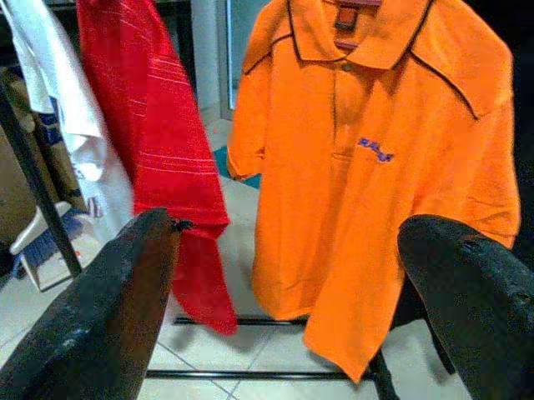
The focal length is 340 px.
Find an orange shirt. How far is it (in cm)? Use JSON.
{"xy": [390, 131], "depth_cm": 42.2}
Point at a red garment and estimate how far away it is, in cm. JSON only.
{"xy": [171, 137], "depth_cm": 35.9}
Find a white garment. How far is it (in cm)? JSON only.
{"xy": [36, 53], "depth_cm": 45.9}
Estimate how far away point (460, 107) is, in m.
0.367
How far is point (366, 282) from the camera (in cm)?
52.2
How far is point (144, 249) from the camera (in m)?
0.076
